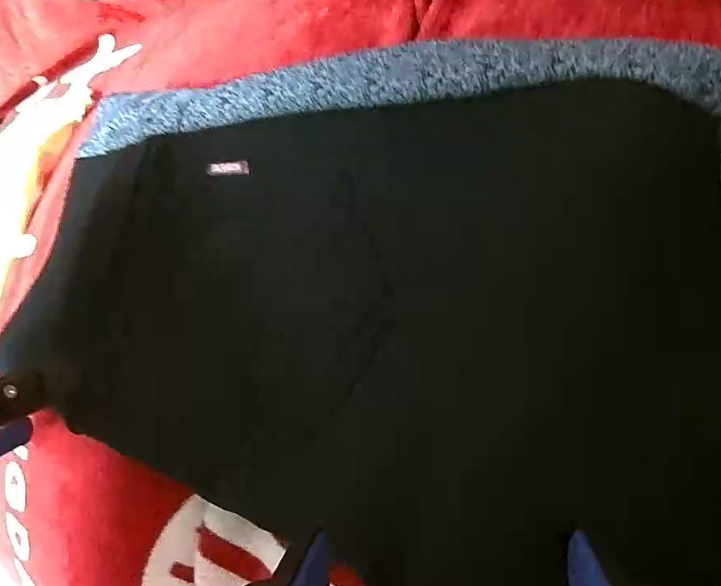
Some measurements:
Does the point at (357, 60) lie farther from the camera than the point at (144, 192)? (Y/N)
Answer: N.
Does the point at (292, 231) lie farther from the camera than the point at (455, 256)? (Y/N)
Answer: Y.
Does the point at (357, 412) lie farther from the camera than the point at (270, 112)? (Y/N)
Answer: N.
